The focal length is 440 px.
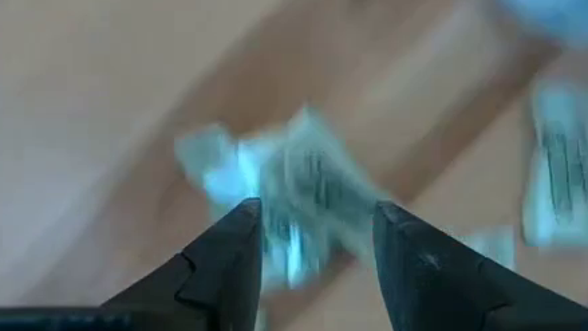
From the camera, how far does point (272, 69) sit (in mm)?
151

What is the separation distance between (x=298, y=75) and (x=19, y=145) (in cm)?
9.7

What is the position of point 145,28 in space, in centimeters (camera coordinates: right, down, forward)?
(-5.0, -4.6, 14.3)

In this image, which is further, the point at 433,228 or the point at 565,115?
the point at 565,115

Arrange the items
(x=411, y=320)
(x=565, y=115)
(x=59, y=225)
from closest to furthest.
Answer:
(x=411, y=320) < (x=59, y=225) < (x=565, y=115)

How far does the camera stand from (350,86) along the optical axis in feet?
0.510

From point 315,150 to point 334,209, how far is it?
0.86 inches

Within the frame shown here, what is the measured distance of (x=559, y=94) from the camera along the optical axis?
0.167 metres

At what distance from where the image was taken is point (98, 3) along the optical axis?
14.0 centimetres

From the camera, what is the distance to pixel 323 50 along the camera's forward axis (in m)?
0.153

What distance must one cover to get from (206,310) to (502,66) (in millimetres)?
150

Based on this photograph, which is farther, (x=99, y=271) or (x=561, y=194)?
(x=561, y=194)

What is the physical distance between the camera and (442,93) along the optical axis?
0.528 feet

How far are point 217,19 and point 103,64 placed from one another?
0.135 feet

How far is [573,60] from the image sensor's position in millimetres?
167

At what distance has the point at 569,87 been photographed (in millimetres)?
168

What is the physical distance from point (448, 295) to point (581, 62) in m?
0.144

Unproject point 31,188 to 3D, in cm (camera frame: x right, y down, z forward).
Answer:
(-8.8, 0.8, 14.3)

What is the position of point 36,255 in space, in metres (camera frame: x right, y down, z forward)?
(-0.088, 0.030, 0.146)

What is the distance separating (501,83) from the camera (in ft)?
0.538

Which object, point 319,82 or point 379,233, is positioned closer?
point 379,233

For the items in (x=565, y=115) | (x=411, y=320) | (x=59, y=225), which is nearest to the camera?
(x=411, y=320)

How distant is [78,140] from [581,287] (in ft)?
0.660
